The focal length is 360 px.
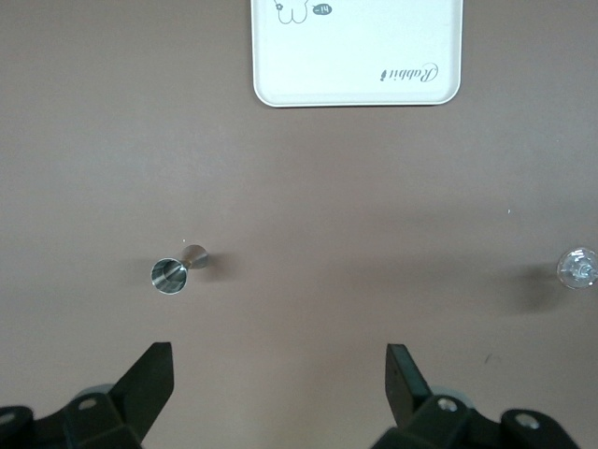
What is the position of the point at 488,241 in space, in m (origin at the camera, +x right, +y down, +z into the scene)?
(0.299, 0.021, 0.578)

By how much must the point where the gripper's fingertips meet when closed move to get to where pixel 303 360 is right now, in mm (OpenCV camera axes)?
(12, 156, 435)

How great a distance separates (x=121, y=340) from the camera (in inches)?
23.30

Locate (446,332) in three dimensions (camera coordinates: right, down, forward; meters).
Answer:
(0.239, 0.172, 0.597)

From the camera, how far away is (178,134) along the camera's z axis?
0.551 meters

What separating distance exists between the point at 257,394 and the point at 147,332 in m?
0.210

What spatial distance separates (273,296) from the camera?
1.919 feet

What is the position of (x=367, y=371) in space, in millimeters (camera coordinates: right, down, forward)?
(110, 239, 603)

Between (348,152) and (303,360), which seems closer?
(348,152)

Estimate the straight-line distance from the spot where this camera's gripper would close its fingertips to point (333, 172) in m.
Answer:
0.427

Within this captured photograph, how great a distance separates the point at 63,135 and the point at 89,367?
1.234 ft

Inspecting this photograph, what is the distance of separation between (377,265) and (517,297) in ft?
0.789

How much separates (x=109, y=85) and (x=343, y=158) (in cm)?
36.9

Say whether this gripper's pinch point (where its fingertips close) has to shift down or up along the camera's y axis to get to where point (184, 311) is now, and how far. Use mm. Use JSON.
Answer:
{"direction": "down", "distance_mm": 72}

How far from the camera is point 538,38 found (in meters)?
0.539

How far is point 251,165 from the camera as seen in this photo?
1.830 ft

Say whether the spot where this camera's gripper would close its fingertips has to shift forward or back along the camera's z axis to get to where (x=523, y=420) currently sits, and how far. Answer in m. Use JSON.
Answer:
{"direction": "back", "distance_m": 0.069}

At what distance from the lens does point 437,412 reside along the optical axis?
3.96 inches

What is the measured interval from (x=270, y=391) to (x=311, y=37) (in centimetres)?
56.4

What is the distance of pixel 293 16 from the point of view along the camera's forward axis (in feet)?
1.738

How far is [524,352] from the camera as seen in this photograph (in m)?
0.603

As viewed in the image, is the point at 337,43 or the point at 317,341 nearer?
the point at 337,43

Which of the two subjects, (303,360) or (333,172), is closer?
(333,172)

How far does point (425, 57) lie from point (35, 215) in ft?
2.124

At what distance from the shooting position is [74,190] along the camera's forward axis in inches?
22.02
